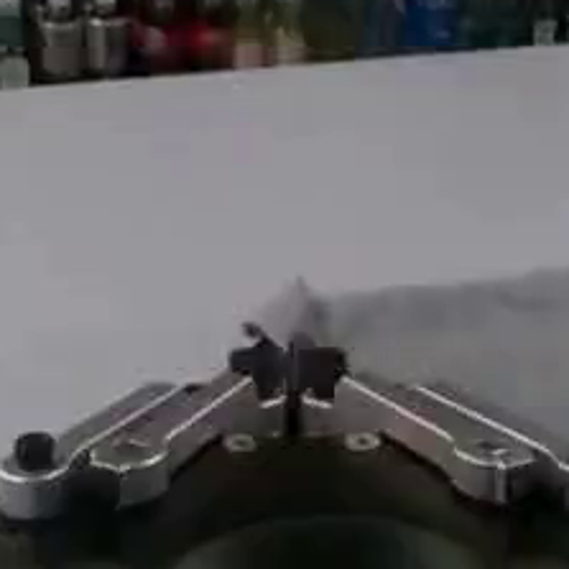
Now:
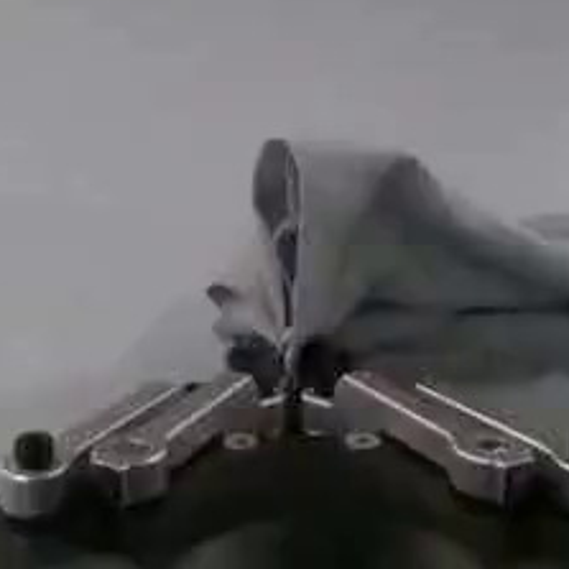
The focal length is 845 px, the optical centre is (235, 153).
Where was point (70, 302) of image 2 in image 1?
out of view
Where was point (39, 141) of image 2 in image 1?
out of view
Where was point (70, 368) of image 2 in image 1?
out of view
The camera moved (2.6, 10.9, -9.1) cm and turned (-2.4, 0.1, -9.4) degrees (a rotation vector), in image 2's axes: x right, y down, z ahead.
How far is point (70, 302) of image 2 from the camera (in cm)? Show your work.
In image 1: out of view, so can't triangulate
Estimated depth ≈ 23.9 cm
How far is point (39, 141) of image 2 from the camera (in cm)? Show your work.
In image 1: out of view, so can't triangulate
Estimated depth ≈ 30.3 cm
